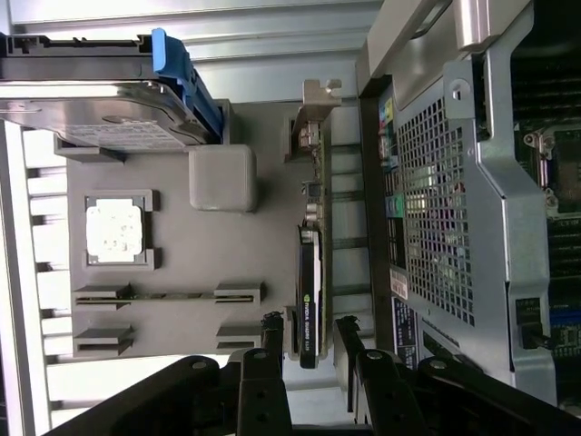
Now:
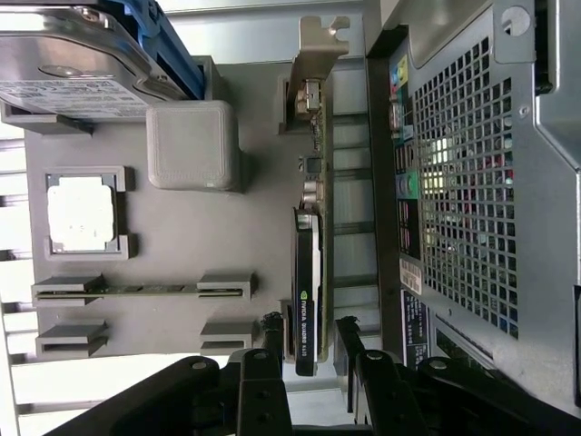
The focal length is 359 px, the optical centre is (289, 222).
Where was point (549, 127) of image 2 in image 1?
[486, 165]
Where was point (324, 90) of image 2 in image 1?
[323, 129]
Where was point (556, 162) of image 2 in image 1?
[490, 191]
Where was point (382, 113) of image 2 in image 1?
[373, 144]
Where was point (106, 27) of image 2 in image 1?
[161, 92]
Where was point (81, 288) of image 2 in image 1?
[113, 295]
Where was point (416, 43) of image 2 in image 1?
[398, 90]
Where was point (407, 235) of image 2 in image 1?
[395, 248]
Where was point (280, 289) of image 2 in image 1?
[285, 296]
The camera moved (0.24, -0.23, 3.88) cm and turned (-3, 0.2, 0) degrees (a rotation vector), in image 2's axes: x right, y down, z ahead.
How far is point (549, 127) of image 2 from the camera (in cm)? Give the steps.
Match in image 1: (486, 165)
Lens distortion: small
Corrected for the turn = (486, 165) rotated by (3, -0.2, 0) degrees = (486, 146)
Parallax in x = 486 - 549 = -63 px
Pixels from centre = 486 - 289 = 197 px
Depth = (focal length × move right - pixels from centre × move ahead) / parallax = (359 × 0.24 - 197 × 3.88) / (-63) = (86.16 - 764.36) / (-63) = -678.2 / (-63) = 10.8 cm
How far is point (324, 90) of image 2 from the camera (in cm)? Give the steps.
Match in image 1: (323, 129)
Lens distortion: small
Corrected for the turn = (323, 129) rotated by (3, -0.2, 0) degrees = (322, 109)
Parallax in y = 109 - 90 = 19 px
Pixels from centre = 109 - 222 = -113 px
Depth = (focal length × move down - pixels from centre × move ahead) / parallax = (359 × (-0.23) - (-113) × 3.88) / 19 = (-82.57 - (-438.44)) / 19 = 355.87 / 19 = 18.7 cm
